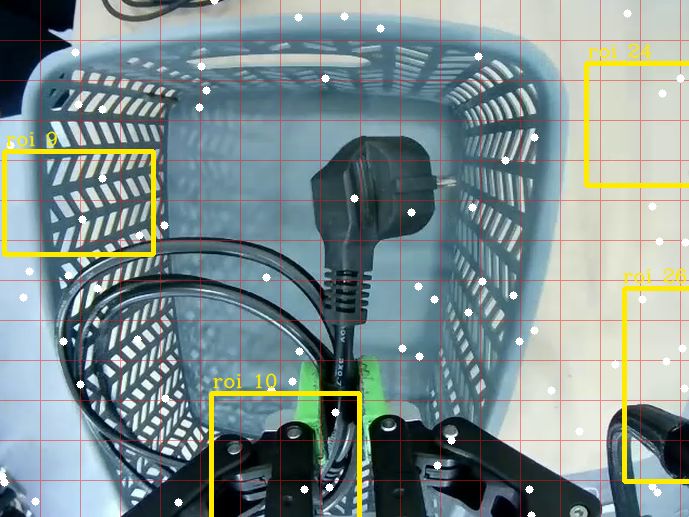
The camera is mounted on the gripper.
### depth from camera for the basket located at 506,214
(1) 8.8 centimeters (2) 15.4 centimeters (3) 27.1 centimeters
2

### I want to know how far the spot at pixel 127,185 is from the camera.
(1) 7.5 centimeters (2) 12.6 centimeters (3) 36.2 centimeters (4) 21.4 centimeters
4

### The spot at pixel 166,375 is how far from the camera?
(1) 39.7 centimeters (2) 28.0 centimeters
2

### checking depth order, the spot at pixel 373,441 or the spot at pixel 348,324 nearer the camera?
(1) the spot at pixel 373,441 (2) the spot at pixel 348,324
1

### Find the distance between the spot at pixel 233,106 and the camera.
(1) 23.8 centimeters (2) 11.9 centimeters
1

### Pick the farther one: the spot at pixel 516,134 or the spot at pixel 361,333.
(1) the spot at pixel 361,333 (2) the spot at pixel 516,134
1

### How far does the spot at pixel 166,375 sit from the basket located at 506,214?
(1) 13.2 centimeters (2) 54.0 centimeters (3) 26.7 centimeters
3

